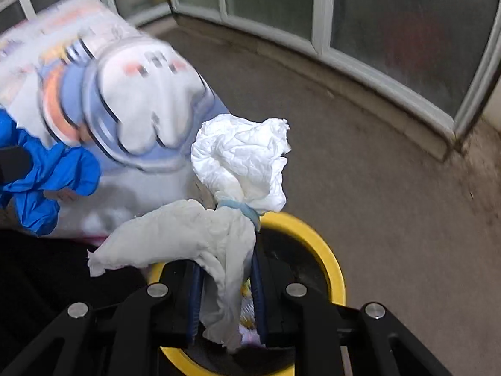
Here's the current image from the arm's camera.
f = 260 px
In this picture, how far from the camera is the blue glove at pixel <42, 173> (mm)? 113 millimeters
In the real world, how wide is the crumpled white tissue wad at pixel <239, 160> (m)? 0.050 meters
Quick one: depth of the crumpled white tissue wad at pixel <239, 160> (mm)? 130 millimeters
